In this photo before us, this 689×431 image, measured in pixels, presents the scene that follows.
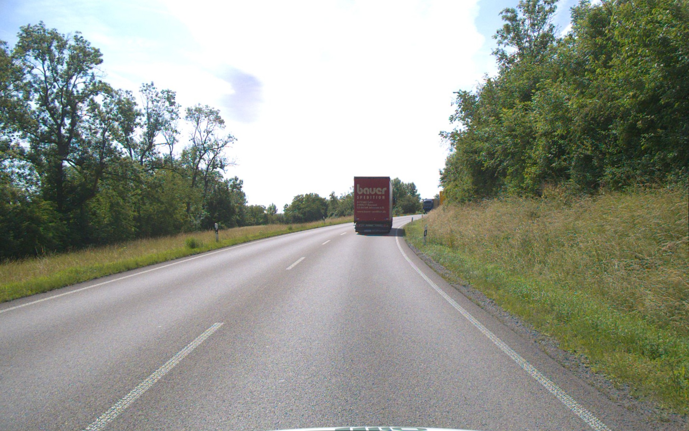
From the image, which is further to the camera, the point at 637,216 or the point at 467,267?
the point at 467,267

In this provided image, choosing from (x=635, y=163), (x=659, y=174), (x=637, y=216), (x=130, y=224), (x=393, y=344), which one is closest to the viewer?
(x=393, y=344)

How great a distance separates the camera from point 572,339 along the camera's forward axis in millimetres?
7098

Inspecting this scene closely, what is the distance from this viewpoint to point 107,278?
13914 millimetres

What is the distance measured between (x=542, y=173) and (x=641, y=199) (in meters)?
10.9

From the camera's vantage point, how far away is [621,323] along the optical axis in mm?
7377

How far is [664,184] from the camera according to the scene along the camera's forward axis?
1275 centimetres

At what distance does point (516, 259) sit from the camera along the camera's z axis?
1583cm

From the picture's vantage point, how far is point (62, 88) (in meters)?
56.5

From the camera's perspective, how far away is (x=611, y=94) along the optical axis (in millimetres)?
15670

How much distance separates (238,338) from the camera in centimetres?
706

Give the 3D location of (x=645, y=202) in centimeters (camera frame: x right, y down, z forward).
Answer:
(657, -20, 1291)

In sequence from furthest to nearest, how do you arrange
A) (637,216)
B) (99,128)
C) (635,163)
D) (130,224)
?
(130,224) > (99,128) > (635,163) > (637,216)

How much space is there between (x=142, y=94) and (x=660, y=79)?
74247mm

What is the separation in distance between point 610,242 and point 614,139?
283 inches

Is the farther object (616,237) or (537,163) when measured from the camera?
(537,163)

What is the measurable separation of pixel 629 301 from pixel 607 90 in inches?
332

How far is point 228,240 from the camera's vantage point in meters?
28.8

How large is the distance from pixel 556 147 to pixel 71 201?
51.7 metres

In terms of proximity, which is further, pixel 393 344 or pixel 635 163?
pixel 635 163

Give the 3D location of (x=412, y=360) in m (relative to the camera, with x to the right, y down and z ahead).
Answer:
(0.66, 1.49, 6.10)

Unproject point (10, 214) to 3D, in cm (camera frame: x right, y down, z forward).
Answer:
(-2524, 18, 4303)

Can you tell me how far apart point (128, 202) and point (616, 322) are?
204 ft
